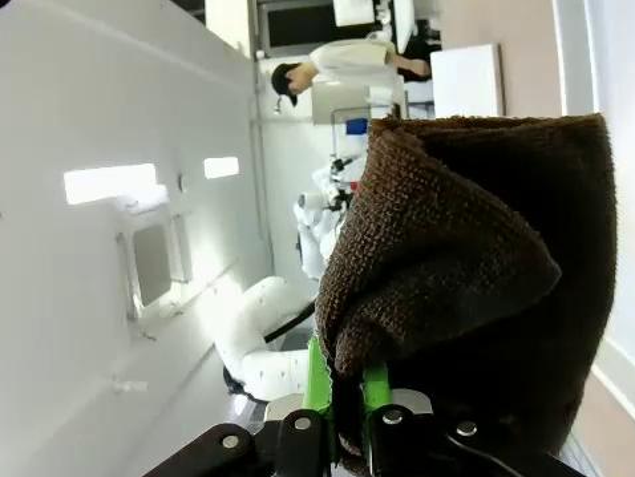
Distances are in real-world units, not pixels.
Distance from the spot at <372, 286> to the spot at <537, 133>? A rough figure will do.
Straight-line distance, the spot at <537, 133> to the spot at <372, 286>: 2 inches.
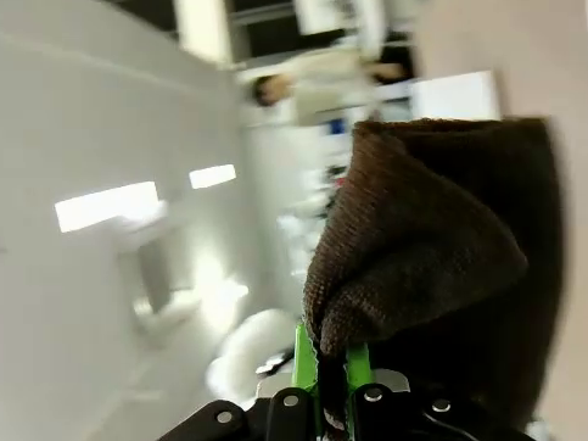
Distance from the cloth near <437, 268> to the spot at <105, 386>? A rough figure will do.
Straight-line distance, the spot at <105, 386> to the cloth near <437, 268>: 99 inches.
